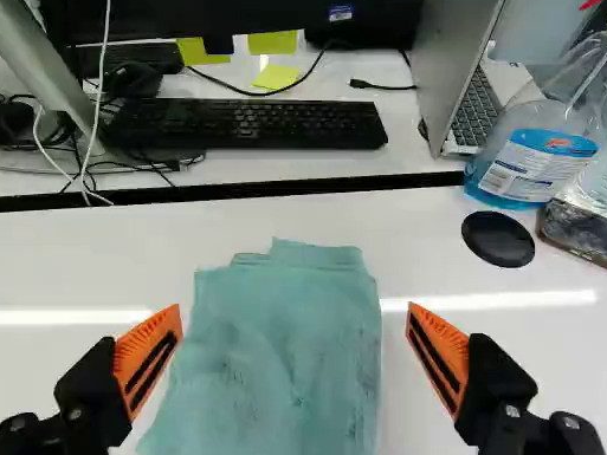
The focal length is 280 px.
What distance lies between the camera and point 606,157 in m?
0.362

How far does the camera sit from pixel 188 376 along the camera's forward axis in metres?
0.251

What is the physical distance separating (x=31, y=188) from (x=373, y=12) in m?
0.728

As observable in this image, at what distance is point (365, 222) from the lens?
393mm

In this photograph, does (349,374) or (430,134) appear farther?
(430,134)

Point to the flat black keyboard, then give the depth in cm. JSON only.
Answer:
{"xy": [256, 128], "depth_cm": 45.4}

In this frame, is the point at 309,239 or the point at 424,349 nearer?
the point at 424,349

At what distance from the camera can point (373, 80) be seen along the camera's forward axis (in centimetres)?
59.7

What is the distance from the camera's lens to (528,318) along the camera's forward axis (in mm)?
319

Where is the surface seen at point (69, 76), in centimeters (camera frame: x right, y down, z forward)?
(-30.4, -19.7, 36.1)

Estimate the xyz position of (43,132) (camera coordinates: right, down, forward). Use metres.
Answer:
(-0.392, -0.143, 0.411)

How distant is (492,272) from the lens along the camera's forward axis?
1.157 ft

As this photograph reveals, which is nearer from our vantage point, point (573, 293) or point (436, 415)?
point (436, 415)

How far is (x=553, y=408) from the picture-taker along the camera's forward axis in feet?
0.870

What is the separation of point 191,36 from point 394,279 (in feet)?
1.358

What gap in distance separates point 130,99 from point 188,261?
0.337 m

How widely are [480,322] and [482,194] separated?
0.614ft

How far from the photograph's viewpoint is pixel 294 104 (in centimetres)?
50.1
